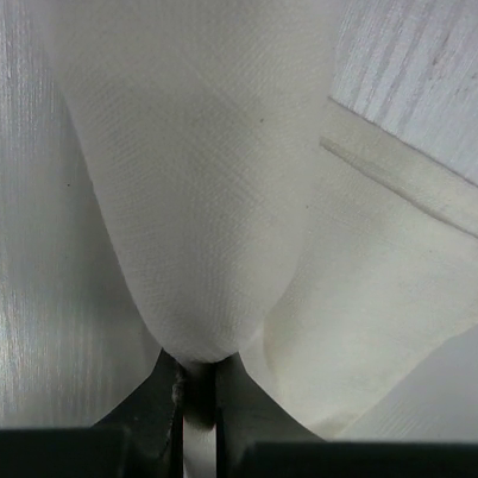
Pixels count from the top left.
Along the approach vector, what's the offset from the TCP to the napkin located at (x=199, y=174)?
0.015 m

